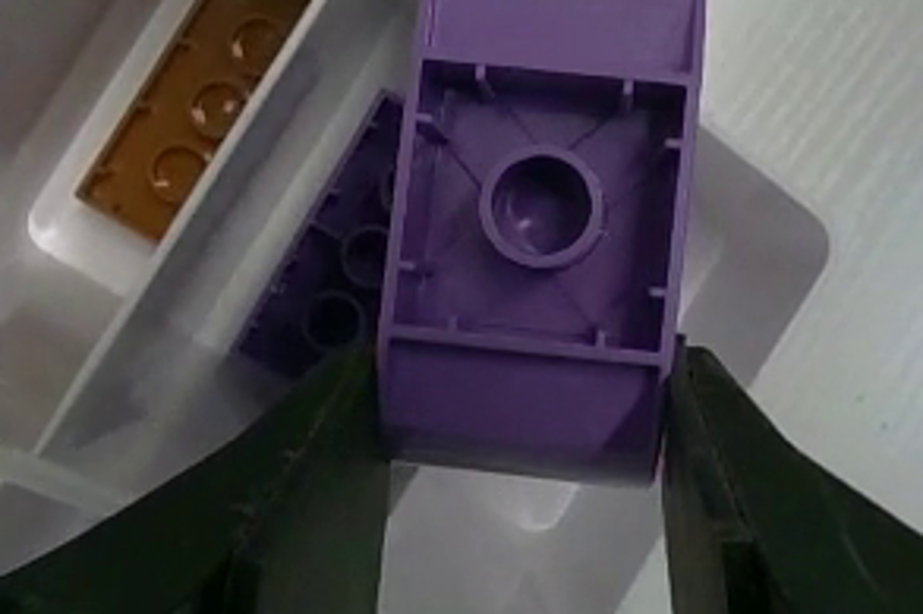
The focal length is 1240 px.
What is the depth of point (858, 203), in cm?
30.0
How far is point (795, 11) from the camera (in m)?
0.30
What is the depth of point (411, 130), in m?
0.13
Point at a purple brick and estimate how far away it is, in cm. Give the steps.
Location: (530, 294)
Edge pixels: (398, 198), (684, 227)
Size in the image = sqrt((684 - 398)^2 + (227 - 198)^2) = 287 px
True size: about 3.1 cm
Distance = focal length * true size / size in the image = 1240 * 3.1 / 287 = 13.4 cm
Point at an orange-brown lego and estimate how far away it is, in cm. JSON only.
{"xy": [237, 26], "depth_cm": 26.1}
